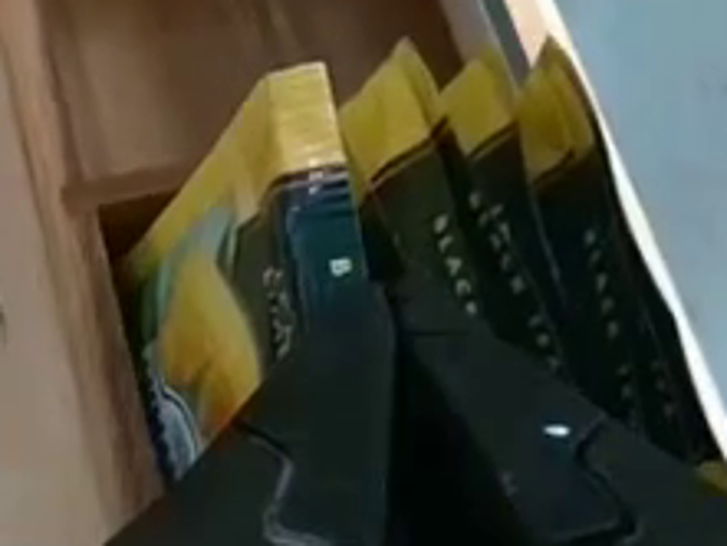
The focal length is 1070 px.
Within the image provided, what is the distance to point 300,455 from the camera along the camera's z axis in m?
0.07

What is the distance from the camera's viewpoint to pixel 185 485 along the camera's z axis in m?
0.07

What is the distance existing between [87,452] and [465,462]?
0.13 m

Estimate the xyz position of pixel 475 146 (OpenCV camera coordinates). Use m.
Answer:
(0.014, -0.016, 0.136)

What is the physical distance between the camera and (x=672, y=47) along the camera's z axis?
1283 millimetres

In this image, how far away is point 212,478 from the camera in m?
0.07

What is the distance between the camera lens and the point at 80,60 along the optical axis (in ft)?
0.67

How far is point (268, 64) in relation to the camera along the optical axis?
211mm

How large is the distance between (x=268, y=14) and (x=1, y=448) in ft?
0.32

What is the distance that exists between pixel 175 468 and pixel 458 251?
0.05 meters

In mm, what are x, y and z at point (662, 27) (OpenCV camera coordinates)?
(359, -297, 1288)

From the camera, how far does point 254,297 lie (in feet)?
0.41

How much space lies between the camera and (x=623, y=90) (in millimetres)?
1249

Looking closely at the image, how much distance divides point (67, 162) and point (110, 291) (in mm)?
20

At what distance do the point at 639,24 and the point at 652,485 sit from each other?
1292mm

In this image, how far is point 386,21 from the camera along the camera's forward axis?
0.676 ft

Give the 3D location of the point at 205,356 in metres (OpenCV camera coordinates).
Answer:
(-0.020, 0.010, 0.136)
